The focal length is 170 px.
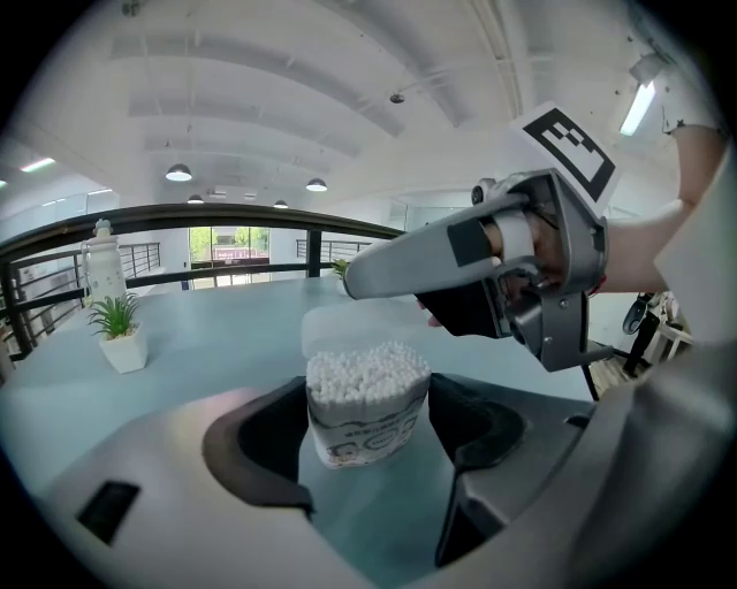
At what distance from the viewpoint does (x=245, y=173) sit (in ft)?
12.18

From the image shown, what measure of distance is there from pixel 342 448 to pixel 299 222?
29.44 inches

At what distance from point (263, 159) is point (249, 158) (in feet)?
1.31

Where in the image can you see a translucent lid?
(347, 328)

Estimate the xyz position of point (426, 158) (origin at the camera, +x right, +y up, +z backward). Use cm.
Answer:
(118.1, 288.1, -299.3)

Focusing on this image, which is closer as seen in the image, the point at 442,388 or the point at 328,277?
the point at 442,388

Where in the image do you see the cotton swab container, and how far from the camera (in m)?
(365,419), 0.073 m

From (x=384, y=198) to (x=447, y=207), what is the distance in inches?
72.46

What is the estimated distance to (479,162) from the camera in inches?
92.97

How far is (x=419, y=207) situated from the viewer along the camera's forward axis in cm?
478.1

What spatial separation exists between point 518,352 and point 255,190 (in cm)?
662.1

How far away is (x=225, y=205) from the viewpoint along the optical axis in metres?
0.44

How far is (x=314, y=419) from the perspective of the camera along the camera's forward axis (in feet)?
0.23

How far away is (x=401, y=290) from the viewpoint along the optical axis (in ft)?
0.28

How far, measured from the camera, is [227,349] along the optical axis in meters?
0.19

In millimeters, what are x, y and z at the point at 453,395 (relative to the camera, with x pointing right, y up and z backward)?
(34, -41, -62)

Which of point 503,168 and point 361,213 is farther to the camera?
point 361,213

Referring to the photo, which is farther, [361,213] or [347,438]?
[361,213]

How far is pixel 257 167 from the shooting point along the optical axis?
370.0cm
